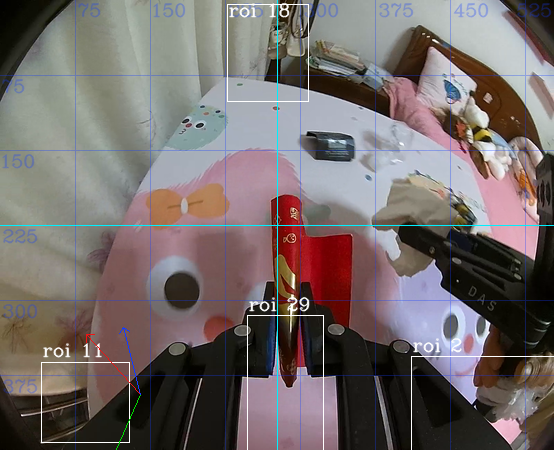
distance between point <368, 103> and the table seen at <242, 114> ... 940 mm
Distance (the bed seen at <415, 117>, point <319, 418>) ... 1116 mm
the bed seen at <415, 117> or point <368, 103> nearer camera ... the bed seen at <415, 117>
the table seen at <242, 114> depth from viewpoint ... 344 mm
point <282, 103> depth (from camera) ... 374 mm
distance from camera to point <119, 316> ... 188 mm
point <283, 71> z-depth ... 1099 mm
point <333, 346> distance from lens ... 72 mm
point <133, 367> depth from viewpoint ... 168 mm
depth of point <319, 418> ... 177 mm
